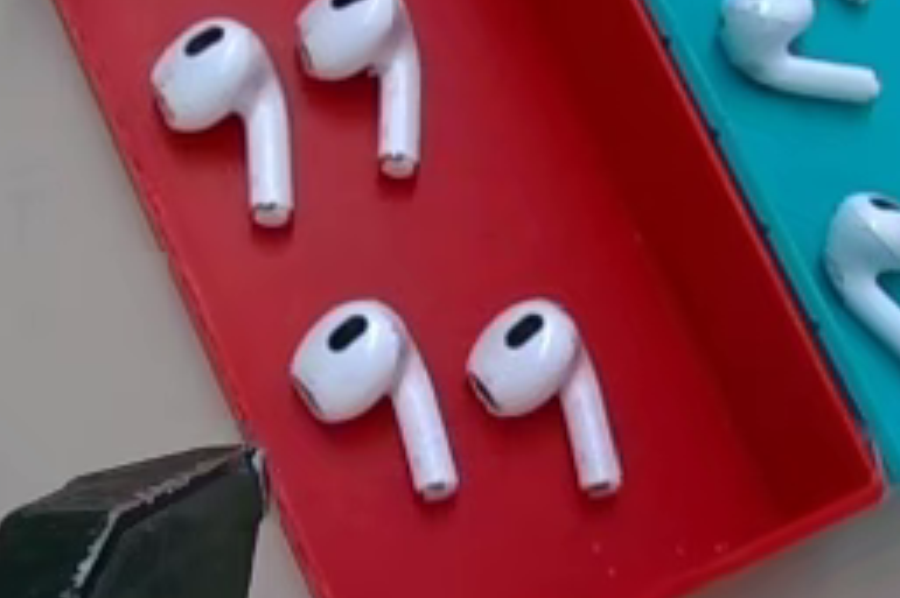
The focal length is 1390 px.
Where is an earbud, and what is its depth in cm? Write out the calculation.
Location: (355, 358)
Opposite edges: (316, 324), (454, 462)
Span in the image = sqrt((454 - 316)^2 + (462 - 324)^2) = 195 px
Actual span ≈ 2.8 cm
Distance = focal length * actual span / span in the image = 1390 * 2.8 / 195 = 20.0 cm
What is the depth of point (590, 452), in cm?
20.5
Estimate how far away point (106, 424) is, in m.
0.20
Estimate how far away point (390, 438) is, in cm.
20.4
